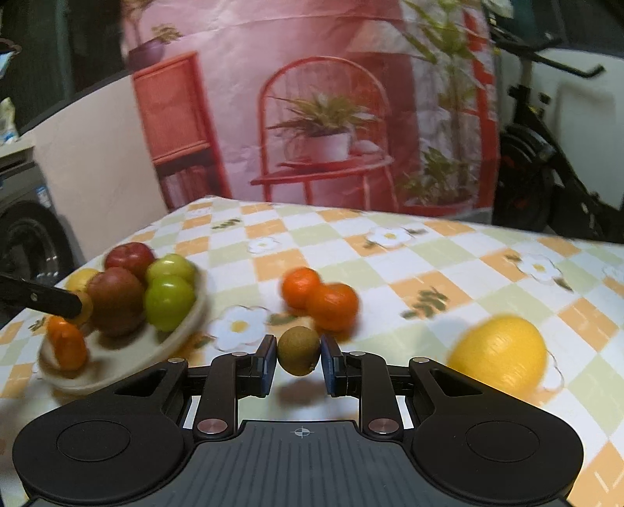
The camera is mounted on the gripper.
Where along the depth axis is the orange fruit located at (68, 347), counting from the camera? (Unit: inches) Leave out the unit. 7.5
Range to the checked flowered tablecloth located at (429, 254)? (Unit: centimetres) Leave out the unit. 28.6
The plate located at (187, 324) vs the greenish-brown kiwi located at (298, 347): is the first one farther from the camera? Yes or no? yes
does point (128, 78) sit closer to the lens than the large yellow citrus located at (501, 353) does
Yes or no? no
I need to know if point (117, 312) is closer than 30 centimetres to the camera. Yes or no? yes
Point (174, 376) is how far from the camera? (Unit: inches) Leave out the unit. 3.1
